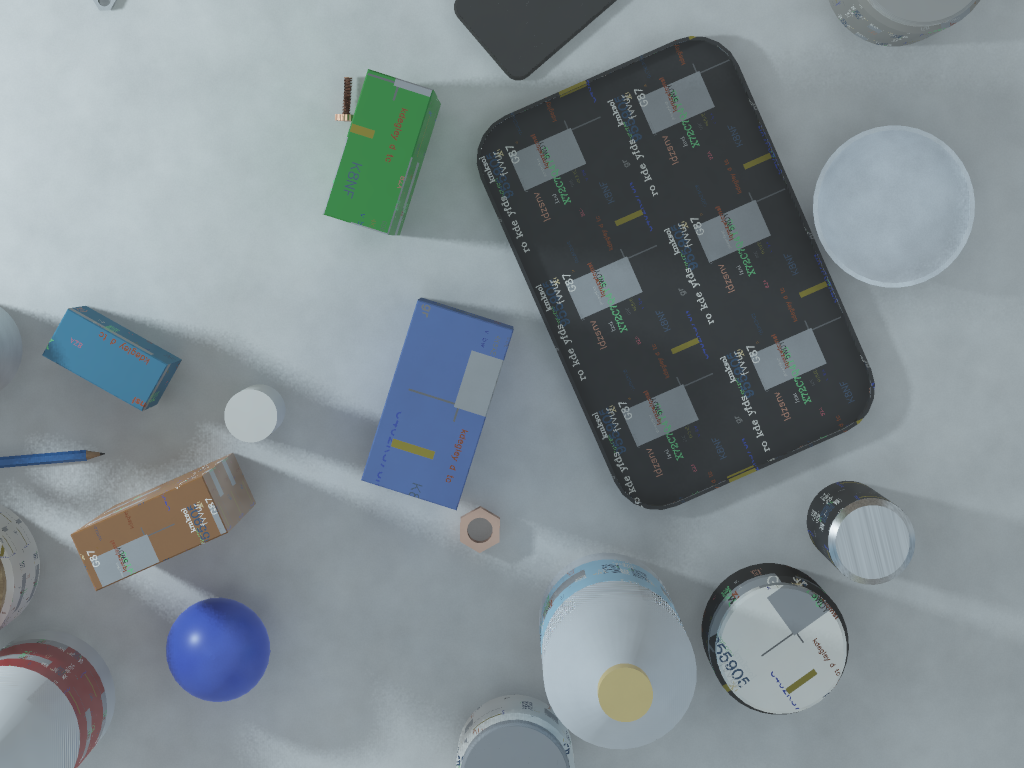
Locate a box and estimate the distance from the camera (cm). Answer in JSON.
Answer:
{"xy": [112, 357], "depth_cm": 178.1}

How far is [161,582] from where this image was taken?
6.119ft

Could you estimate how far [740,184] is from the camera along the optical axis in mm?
1849

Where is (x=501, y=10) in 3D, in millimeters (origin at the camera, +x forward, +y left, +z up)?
(1839, 7, 241)

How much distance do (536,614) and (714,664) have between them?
137mm

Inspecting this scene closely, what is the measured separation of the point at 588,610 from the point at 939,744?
0.36 meters

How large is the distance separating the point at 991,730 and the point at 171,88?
0.68m

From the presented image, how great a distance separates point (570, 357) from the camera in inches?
73.03

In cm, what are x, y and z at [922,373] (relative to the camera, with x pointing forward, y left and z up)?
(185.9, -26.7, 0.7)

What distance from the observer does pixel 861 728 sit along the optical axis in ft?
6.14

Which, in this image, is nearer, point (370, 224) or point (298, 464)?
point (370, 224)

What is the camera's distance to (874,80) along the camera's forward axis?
1849 millimetres

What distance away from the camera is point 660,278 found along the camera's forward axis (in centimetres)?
185.2

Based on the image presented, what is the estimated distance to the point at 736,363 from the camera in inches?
73.04

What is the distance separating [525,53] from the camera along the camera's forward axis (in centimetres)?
184.0

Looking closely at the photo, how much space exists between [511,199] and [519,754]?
35.8 centimetres
